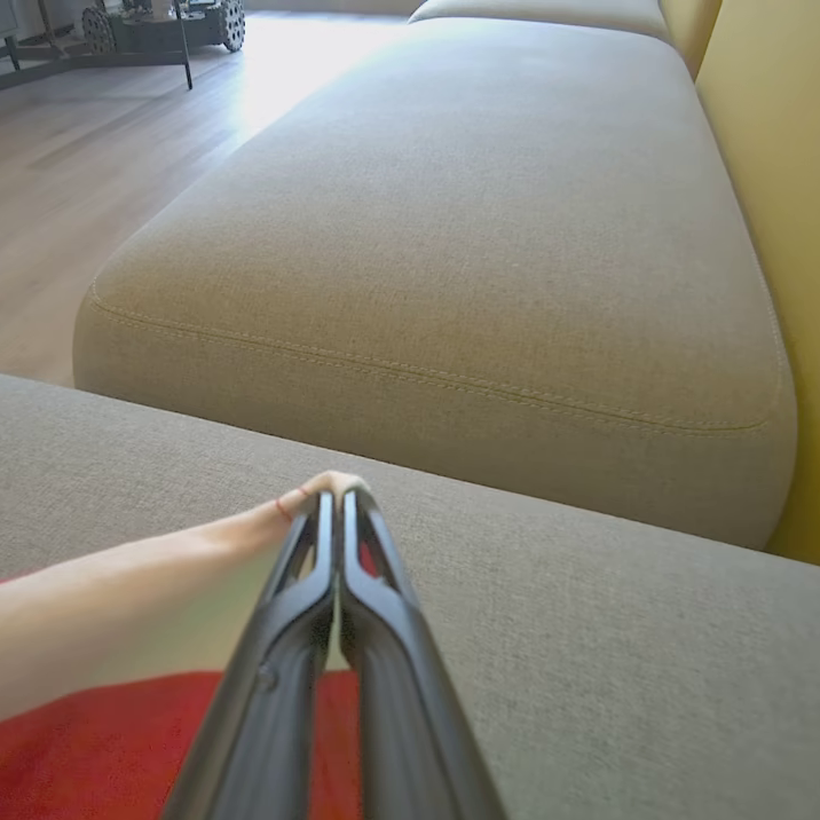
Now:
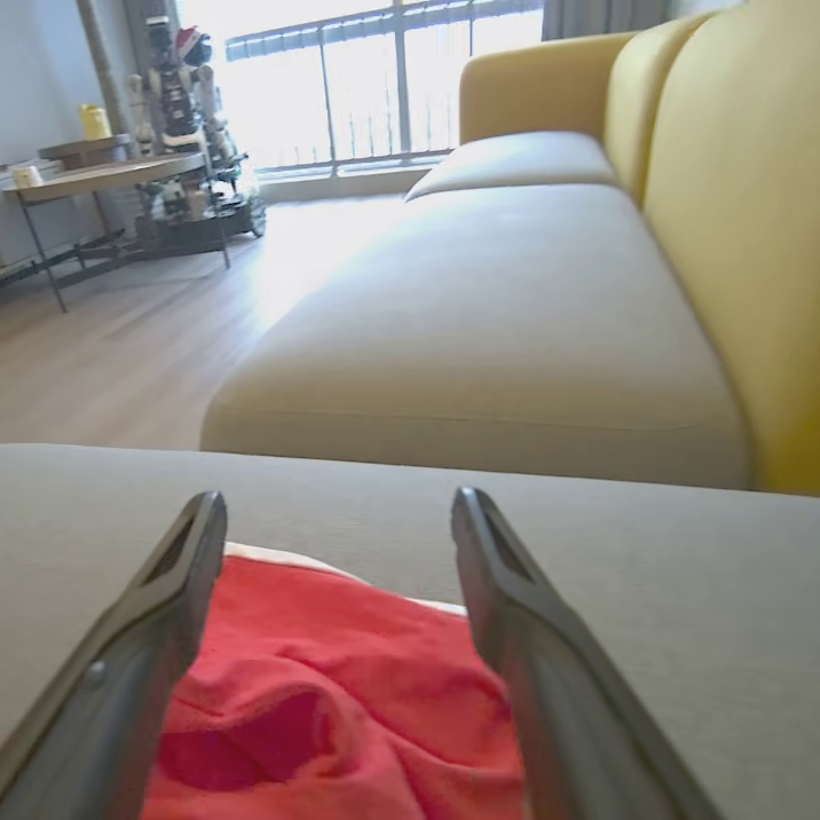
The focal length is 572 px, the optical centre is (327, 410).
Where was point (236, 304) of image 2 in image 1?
[195, 136]
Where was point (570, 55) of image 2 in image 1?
out of view
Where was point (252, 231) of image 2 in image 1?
[225, 44]
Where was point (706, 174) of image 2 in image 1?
[805, 39]
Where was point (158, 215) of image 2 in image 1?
[113, 10]
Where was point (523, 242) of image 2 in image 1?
[542, 102]
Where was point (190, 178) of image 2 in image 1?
out of view
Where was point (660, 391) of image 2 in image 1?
[699, 369]
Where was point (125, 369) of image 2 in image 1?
[48, 208]
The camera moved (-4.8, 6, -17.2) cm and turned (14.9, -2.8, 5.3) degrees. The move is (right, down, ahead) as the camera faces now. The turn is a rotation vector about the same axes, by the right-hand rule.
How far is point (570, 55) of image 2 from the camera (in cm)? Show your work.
In image 1: out of view, so can't triangulate
Depth ≈ 211.2 cm
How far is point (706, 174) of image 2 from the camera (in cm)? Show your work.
In image 1: (805, 39)
Lens distortion: too large to triangulate
Depth ≈ 76.7 cm
